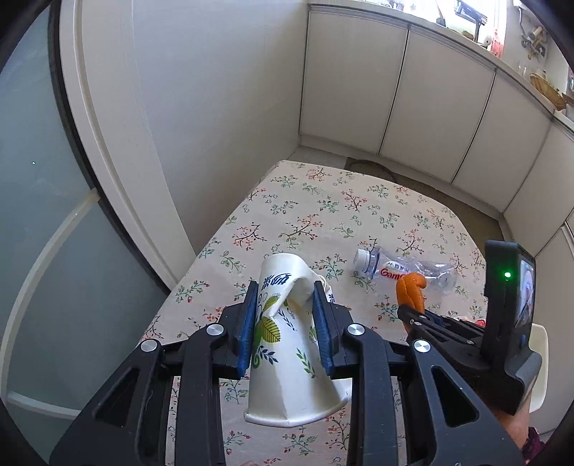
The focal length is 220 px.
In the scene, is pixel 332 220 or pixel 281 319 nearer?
pixel 281 319

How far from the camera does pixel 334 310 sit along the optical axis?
94 mm

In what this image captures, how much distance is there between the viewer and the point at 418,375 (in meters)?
0.050

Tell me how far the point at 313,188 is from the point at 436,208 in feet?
0.974

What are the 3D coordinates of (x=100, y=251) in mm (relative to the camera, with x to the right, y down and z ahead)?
(-210, 19, 183)

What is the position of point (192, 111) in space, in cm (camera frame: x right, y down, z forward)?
(-18.6, -24.2, 35.9)

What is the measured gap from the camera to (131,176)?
7.17 inches

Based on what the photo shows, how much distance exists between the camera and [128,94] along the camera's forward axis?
0.135 m

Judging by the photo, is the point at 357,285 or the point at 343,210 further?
the point at 343,210

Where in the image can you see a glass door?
(36, 215)

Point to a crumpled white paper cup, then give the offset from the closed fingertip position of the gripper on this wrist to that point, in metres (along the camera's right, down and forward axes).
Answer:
(287, 344), offset (0.001, 0.014, -0.042)

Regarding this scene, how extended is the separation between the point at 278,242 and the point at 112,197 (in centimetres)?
25.1

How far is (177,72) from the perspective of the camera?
0.903ft

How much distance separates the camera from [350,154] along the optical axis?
100.9 centimetres

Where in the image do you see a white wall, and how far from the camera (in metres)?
(215, 108), 0.419 metres

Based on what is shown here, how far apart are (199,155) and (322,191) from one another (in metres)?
0.275

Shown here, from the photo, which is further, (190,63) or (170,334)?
(190,63)

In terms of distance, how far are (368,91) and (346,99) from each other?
10.8cm

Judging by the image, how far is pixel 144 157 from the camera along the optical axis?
7.48 inches

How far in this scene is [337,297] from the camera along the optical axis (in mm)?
298
